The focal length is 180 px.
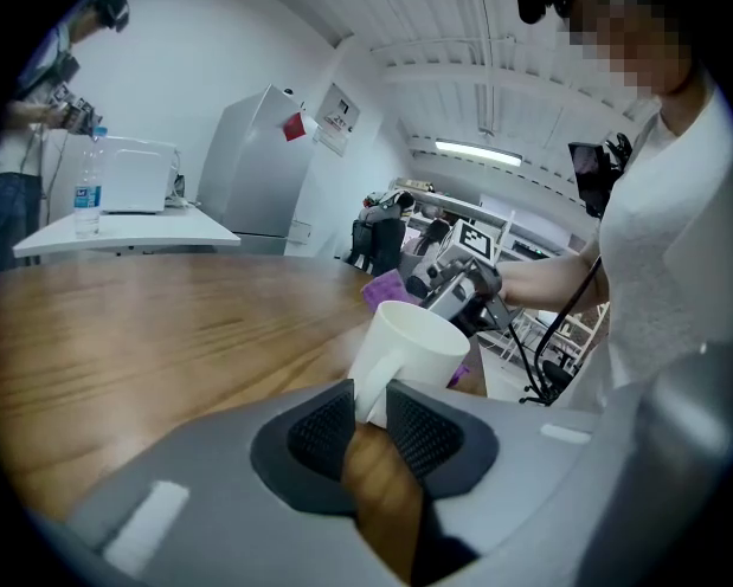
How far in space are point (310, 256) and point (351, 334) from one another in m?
2.099

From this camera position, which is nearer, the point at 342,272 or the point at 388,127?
the point at 342,272

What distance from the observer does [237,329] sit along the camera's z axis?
0.653ft

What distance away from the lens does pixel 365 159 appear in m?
2.121

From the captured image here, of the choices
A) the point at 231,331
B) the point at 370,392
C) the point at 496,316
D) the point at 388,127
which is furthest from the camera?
the point at 388,127

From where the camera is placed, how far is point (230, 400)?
120mm

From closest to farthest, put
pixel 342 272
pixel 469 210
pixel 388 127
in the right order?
pixel 342 272
pixel 388 127
pixel 469 210

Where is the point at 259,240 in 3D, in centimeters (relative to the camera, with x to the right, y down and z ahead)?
(-76.3, -37.7, 114.3)

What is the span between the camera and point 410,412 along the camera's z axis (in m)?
0.088

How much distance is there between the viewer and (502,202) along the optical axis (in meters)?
2.892

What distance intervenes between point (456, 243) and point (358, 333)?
21.4cm

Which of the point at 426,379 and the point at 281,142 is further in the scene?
the point at 281,142

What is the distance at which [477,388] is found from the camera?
0.257 meters

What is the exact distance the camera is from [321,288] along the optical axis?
43.4cm

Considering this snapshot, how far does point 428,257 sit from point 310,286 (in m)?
1.380

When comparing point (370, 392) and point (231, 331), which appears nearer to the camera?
point (370, 392)

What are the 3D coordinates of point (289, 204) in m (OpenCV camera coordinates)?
(-0.587, -0.683, 1.219)

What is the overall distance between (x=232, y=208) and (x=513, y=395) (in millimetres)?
3125

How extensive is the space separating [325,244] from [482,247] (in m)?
2.282

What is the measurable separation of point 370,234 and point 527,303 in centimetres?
189.5

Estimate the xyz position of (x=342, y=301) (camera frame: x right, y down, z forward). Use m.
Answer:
(-0.055, 0.018, 0.409)

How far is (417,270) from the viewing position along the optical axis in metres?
1.516

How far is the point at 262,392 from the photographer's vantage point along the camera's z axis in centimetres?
14.3
